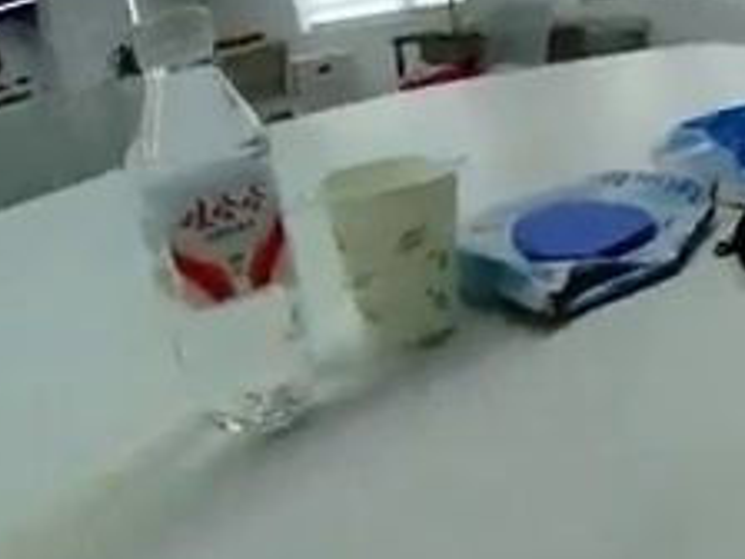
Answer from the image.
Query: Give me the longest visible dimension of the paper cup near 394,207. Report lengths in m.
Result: 0.096 m.
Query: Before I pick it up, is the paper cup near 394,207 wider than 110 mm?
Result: No.
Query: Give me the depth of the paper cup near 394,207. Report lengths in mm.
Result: 317 mm.
